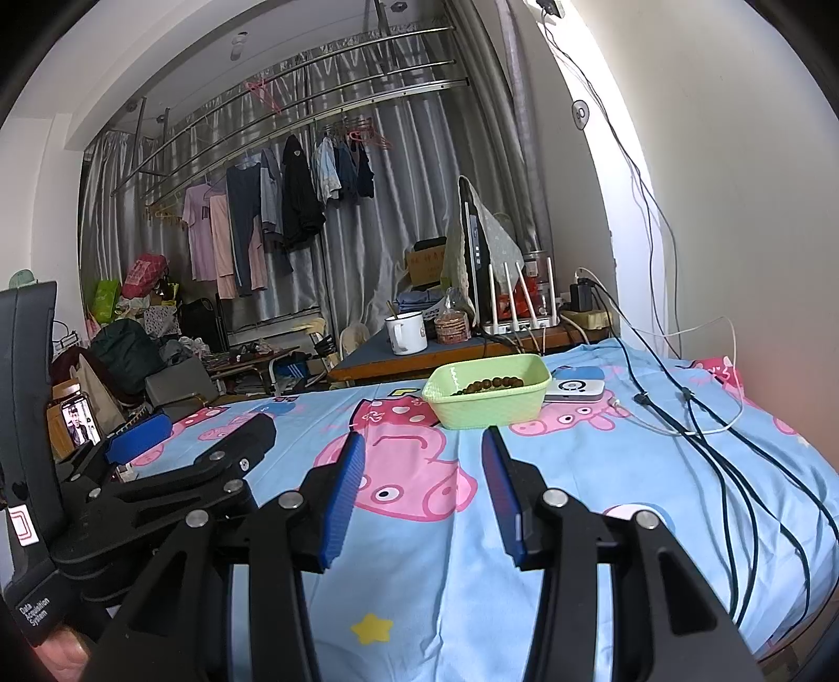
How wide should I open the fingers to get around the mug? 8.3 cm.
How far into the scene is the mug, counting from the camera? 72.0 cm.
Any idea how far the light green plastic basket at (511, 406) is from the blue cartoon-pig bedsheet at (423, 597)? 25.6 cm.
